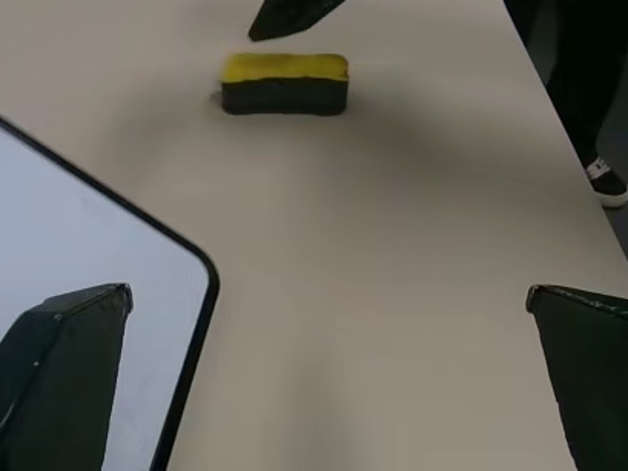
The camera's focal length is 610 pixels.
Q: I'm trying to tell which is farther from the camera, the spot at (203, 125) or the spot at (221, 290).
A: spot at (203, 125)
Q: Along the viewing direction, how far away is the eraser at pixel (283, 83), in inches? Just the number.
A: 12.7
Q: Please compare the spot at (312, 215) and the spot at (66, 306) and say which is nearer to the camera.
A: spot at (66, 306)
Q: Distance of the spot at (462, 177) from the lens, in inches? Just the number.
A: 11.8
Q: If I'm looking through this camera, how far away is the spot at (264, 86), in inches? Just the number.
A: 12.7
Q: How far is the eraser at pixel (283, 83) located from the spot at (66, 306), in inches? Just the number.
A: 10.2
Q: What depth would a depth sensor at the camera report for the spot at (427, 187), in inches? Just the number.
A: 11.5
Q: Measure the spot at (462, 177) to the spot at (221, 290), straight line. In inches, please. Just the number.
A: 5.5
